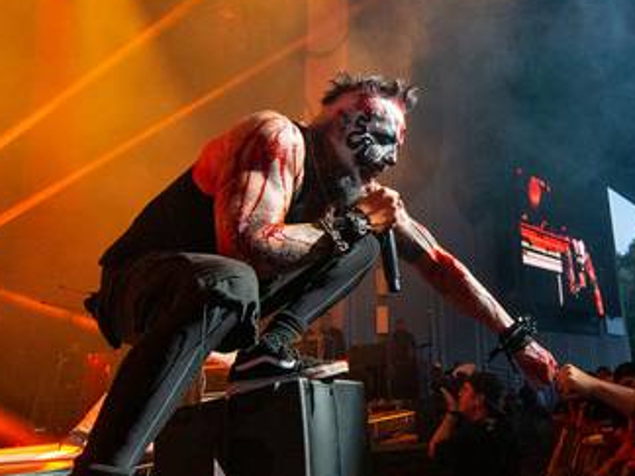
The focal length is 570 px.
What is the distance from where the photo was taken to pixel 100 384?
8.78 m

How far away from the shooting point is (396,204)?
2028mm

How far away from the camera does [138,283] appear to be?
5.47 feet

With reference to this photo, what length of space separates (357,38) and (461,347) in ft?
18.0

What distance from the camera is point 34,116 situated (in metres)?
8.26

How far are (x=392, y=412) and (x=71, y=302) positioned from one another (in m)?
4.88

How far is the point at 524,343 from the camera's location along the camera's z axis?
6.95 feet

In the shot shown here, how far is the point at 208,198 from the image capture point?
1873mm

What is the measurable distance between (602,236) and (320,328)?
11.4m

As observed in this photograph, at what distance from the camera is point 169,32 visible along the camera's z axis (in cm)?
892

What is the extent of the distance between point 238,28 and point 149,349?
28.3ft

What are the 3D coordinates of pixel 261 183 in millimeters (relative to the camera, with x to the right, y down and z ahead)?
(-152, -170, 1758)

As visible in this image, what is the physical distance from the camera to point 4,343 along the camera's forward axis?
793 centimetres

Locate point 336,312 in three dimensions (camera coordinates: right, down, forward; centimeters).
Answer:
(34, 103, 818)

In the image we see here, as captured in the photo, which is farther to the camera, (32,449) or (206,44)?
(206,44)

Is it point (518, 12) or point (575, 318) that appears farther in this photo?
point (575, 318)

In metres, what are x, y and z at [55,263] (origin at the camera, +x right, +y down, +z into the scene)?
(-3.64, 0.34, 8.73)

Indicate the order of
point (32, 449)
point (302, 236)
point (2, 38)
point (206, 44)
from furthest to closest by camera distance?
1. point (206, 44)
2. point (2, 38)
3. point (32, 449)
4. point (302, 236)

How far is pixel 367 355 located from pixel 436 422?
113 cm

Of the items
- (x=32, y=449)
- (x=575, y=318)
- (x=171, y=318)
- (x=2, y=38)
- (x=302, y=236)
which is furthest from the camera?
(x=575, y=318)

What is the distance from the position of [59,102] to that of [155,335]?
791 centimetres

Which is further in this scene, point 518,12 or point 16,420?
point 518,12

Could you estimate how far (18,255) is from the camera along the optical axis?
8.54 metres
